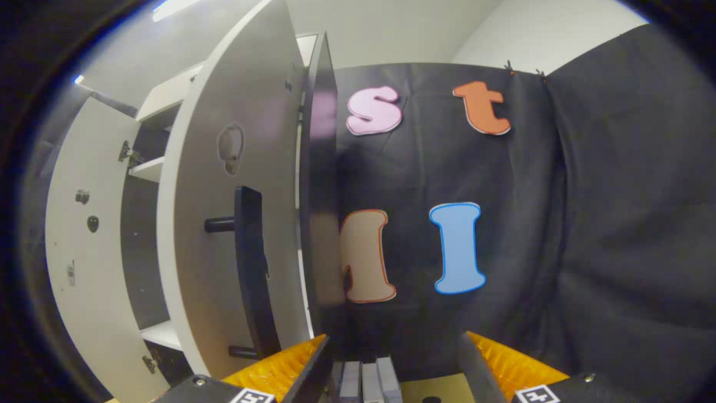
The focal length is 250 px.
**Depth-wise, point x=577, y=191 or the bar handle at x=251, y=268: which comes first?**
The bar handle at x=251, y=268.

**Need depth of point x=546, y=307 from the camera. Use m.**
Approximately 0.61 meters.

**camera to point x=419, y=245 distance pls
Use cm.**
Approximately 71 centimeters.

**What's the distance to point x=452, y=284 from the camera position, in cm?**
Approximately 67 centimeters.

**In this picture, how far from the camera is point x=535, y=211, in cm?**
Approximately 64 centimeters.

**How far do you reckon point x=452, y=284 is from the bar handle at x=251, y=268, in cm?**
Approximately 69 centimeters.

